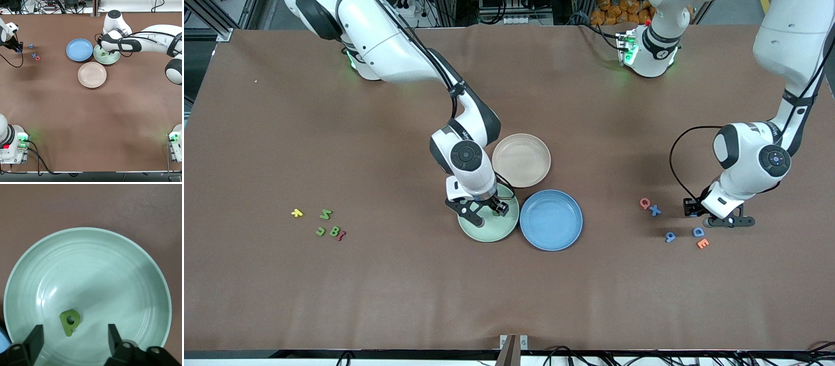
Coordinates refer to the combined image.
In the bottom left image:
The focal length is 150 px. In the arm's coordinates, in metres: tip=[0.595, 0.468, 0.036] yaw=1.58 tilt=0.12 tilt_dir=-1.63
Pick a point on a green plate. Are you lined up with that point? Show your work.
Green plate: pixel (145, 282)
Going straight down, the gripper lands at: (79, 320)
Offset right in the image ≈ 0.081 m
Offset up in the image ≈ 0.048 m
Image right, in the arm's axes = (cos(yaw), sin(yaw)) = (cos(1.58), sin(1.58)) = (-0.009, 1.000)
Image up, in the arm's axes = (-sin(yaw), cos(yaw)) = (-1.000, -0.009)
Move = offset right × image right + offset up × image up = 0.081 × (-0.009, 1.000) + 0.048 × (-1.000, -0.009) = (-0.049, 0.081) m
New position = tip + move = (0.595, 0.468) + (-0.049, 0.081) = (0.546, 0.549) m
Distance to move = √((-0.049)² + 0.081²) = 0.095 m
Lined up (within 0.02 m)? 0.095 ≥ 0.02, so no
